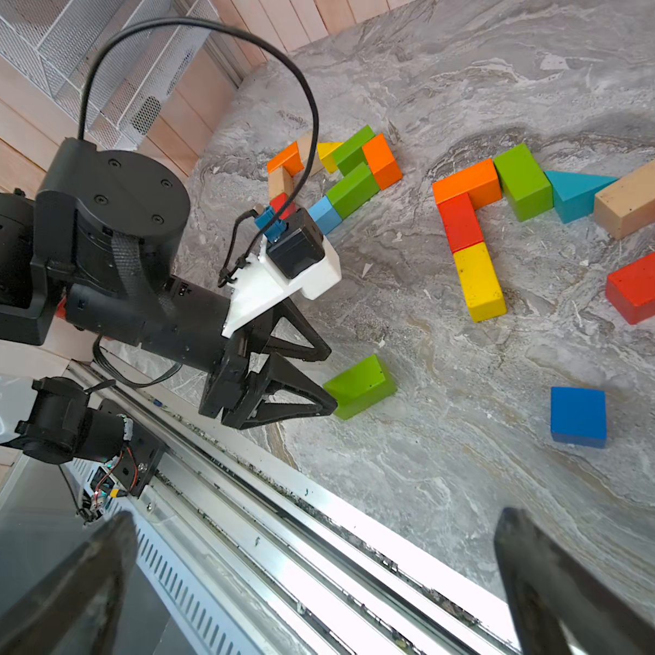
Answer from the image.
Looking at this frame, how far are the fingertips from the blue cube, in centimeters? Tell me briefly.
It's 22.9 centimetres.
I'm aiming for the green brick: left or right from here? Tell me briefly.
My answer: right.
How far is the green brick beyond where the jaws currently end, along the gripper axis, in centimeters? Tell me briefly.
Looks like 21.9 centimetres.
